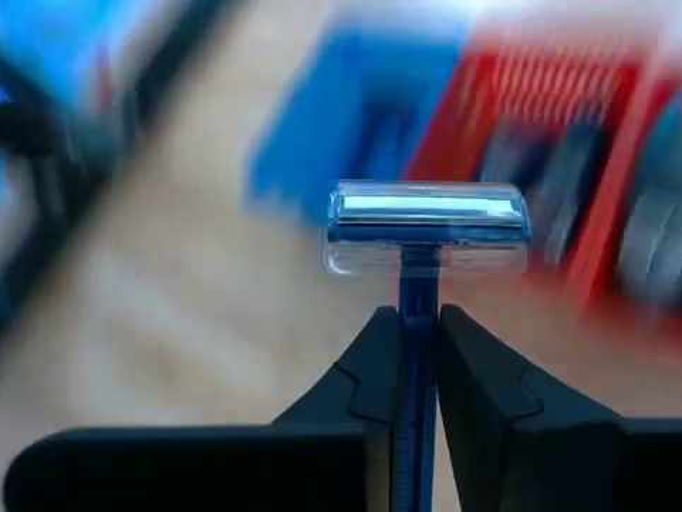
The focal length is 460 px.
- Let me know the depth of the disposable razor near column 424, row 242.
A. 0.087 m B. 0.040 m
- A. 0.087 m
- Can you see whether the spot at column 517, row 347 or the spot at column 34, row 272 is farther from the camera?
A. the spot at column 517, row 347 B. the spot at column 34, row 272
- B. the spot at column 34, row 272
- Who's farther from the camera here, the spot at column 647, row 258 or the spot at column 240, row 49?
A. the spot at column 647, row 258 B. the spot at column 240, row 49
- B. the spot at column 240, row 49
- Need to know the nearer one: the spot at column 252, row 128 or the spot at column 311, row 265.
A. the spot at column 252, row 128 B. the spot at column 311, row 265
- B. the spot at column 311, row 265
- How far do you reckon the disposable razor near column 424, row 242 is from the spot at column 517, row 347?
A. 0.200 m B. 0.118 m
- A. 0.200 m
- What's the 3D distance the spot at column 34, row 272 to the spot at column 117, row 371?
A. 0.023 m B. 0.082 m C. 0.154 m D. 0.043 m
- C. 0.154 m
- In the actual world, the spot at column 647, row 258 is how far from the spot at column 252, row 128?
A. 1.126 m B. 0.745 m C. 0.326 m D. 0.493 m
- C. 0.326 m
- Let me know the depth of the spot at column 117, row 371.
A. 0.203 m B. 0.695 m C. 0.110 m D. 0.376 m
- D. 0.376 m
